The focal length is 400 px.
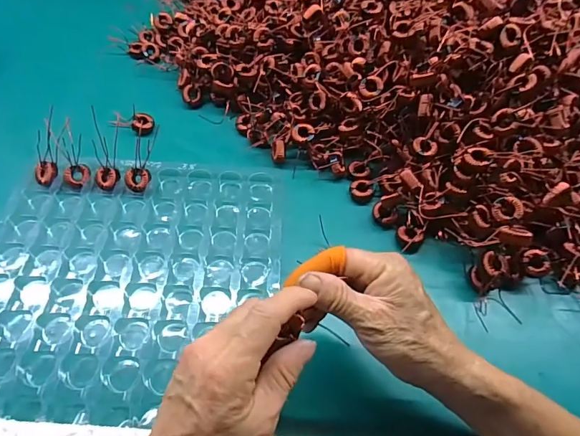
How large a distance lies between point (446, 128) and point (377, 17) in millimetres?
162

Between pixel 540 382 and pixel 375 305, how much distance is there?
201 millimetres

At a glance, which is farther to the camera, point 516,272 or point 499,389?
point 516,272

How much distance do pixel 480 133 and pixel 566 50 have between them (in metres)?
0.117

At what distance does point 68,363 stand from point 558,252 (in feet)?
1.531

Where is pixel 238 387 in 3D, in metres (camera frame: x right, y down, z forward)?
(-0.028, 0.091, 0.217)

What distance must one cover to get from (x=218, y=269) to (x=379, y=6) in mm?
362

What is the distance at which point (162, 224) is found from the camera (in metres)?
0.412

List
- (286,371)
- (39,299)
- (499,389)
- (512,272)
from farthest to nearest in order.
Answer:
(512,272) > (39,299) > (499,389) > (286,371)

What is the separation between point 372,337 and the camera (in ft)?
0.889

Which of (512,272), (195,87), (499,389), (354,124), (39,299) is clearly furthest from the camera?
(195,87)

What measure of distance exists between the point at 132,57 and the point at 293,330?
0.487 metres

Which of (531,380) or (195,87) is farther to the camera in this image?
(195,87)

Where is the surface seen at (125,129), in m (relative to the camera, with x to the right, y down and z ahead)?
(-0.203, -0.109, 0.484)

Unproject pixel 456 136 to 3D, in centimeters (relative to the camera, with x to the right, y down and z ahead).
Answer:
(17.2, -8.5, 43.5)

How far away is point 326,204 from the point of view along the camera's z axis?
18.10 inches

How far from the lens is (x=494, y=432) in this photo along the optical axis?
0.936 feet

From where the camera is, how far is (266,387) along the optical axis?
241 millimetres

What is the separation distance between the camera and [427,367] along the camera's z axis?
0.882ft

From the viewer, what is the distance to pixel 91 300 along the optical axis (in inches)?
14.23

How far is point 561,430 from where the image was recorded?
0.906 ft

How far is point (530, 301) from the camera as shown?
0.413 meters
